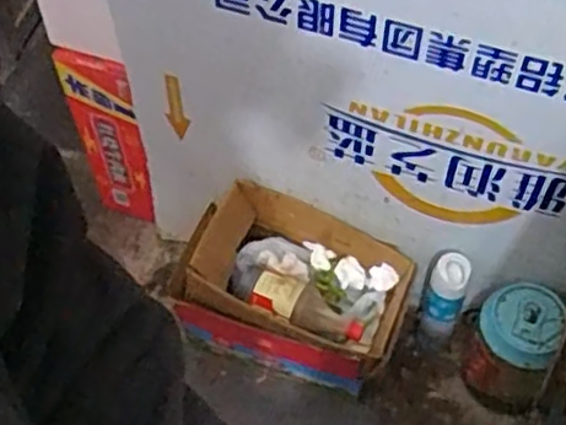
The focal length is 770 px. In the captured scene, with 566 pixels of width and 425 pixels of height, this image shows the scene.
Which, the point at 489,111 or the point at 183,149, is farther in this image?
the point at 183,149

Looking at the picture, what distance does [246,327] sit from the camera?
131.2 cm

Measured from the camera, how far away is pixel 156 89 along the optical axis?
4.235 feet

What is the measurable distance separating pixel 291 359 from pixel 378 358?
0.533ft

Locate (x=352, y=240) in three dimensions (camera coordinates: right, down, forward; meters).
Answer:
(0.127, 0.049, 1.377)

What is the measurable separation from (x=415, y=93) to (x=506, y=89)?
0.426ft

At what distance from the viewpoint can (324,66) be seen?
1086 mm

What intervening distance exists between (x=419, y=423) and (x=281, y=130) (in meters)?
0.62

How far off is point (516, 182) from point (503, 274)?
0.24 metres

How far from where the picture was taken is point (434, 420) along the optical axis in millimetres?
1425

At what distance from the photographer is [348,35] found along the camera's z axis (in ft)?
3.35

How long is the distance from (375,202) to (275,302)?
23.9cm

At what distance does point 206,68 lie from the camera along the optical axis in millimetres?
1183

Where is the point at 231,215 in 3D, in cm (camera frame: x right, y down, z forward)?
(-9.4, 0.5, 142.5)

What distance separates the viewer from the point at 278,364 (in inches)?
54.78

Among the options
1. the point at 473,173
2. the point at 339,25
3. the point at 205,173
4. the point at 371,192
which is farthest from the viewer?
the point at 205,173

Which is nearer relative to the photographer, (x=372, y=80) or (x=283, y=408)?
(x=372, y=80)

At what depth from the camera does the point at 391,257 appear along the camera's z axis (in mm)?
1363

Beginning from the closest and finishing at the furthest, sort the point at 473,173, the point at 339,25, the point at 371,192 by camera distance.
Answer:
the point at 339,25, the point at 473,173, the point at 371,192

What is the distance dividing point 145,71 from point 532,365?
2.580 feet

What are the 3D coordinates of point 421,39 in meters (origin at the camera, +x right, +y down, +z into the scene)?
(0.181, -0.225, 0.979)

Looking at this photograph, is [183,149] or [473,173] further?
[183,149]

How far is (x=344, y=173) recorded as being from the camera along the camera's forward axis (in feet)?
4.13
